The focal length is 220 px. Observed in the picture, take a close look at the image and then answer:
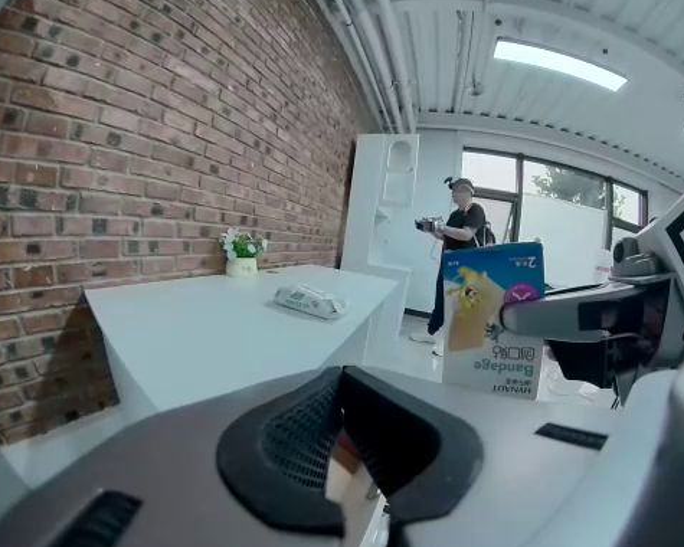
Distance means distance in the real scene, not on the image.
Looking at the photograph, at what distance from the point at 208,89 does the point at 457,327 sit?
95.6 cm

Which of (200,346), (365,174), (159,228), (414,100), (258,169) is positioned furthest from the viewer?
(414,100)

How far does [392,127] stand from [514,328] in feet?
10.317

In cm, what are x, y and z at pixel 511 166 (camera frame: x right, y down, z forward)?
(256.7, -158.4, 258.5)

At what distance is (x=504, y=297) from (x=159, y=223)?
809 millimetres

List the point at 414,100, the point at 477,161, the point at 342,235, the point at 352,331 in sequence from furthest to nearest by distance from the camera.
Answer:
the point at 477,161 > the point at 414,100 > the point at 342,235 > the point at 352,331

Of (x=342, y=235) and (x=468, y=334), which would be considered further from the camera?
(x=342, y=235)

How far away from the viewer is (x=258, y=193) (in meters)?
0.916

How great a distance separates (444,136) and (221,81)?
10.000 ft

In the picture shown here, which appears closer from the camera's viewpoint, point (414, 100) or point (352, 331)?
point (352, 331)

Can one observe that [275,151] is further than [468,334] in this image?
Yes

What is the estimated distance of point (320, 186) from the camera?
1442 mm

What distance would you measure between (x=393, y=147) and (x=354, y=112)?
510 mm

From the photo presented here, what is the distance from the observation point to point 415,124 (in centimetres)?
248.0

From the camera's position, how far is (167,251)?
1.908 ft

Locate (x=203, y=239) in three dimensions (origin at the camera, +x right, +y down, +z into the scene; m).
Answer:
(-0.504, -0.121, 0.705)

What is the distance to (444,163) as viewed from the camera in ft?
8.691

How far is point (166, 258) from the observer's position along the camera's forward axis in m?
0.580

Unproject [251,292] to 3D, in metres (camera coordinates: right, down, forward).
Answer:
(-0.280, 0.062, 0.640)

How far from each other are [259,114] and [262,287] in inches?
29.88

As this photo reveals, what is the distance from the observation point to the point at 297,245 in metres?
1.319

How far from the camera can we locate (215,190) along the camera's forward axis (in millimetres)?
703

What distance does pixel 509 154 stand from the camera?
8.413 ft
